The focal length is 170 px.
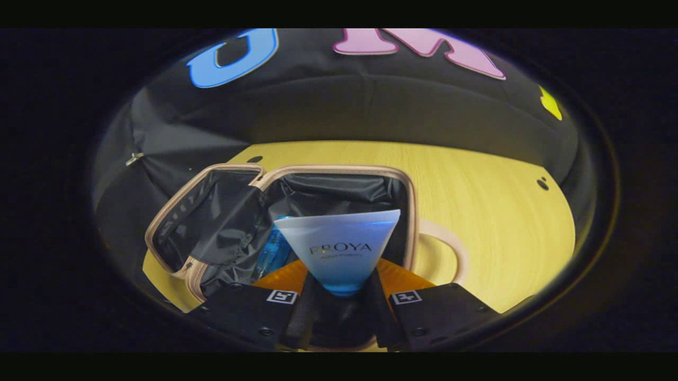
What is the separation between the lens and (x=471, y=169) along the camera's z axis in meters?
0.310

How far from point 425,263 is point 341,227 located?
180 millimetres

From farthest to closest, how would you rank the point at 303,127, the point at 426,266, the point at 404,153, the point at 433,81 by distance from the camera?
the point at 303,127, the point at 404,153, the point at 433,81, the point at 426,266

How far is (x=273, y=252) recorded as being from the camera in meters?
0.196

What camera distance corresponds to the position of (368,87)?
284 mm

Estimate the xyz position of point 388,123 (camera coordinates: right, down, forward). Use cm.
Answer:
(11.8, -19.7, 36.7)

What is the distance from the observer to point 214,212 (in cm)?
23.5

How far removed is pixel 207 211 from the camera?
0.788ft

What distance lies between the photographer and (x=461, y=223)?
0.730 feet

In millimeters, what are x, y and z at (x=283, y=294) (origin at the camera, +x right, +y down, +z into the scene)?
(-28, 57, 68)

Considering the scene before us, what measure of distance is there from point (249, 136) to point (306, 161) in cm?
27.3

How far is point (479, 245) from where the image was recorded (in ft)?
0.608

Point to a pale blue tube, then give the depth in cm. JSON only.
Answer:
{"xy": [339, 244], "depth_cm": 8.1}

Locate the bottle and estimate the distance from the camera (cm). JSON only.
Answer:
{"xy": [270, 254], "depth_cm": 19.5}

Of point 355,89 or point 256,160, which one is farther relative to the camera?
point 256,160

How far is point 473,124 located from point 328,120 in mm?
373

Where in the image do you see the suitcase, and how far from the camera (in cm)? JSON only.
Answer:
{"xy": [410, 211], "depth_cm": 17.1}

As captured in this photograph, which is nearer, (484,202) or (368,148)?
(484,202)

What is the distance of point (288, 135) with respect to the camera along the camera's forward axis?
472 millimetres

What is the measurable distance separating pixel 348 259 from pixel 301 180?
20.9 cm
